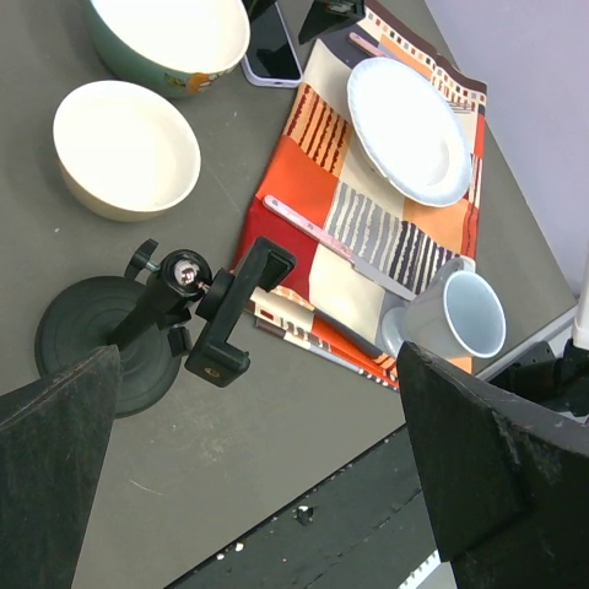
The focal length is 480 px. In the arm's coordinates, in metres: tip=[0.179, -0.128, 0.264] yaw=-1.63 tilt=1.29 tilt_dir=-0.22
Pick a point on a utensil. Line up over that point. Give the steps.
Utensil: at (167, 46)
Going straight down, the gripper lands at: (102, 431)
Gap right in the image: about 0.015 m
Gap up in the image: about 0.377 m
Image right, in the arm's axes = (cos(yaw), sin(yaw)) = (cos(-1.63), sin(-1.63)) = (-0.059, -0.998)
Image up, in the arm's axes = (-sin(yaw), cos(yaw)) = (0.998, -0.059)
Move = gap right * image right + gap up * image up = 0.015 * (-0.059, -0.998) + 0.377 * (0.998, -0.059) = (0.375, -0.037) m
Goal = tip + move = (0.179, -0.128) + (0.375, -0.037) = (0.554, -0.165) m
Distance to move = sqrt(0.375^2 + (-0.037)^2) = 0.377 m
Already lined up (within 0.02 m)? 0.377 >= 0.02, so no
